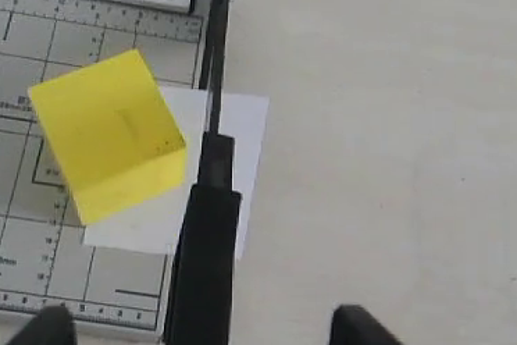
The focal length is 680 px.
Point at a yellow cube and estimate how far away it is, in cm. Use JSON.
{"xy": [116, 138], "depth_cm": 33.8}
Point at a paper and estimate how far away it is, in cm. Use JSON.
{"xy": [146, 227], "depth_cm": 38.4}
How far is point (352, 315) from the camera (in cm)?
11.3
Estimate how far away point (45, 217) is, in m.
0.381
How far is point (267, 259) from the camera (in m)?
0.422
